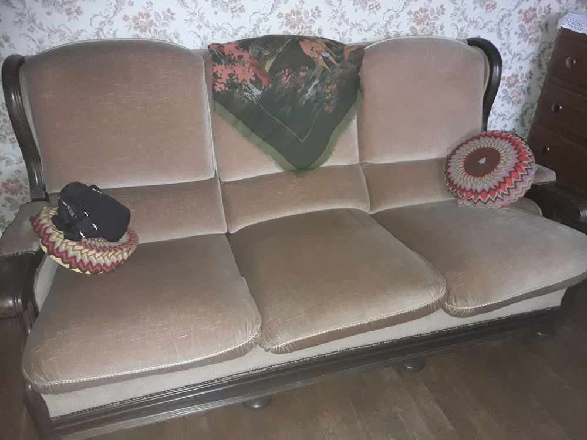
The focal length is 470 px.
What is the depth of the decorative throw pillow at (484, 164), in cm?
192.1
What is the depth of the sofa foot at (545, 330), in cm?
173.3
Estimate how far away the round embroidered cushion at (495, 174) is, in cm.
192.1
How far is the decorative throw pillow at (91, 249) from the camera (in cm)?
145.1
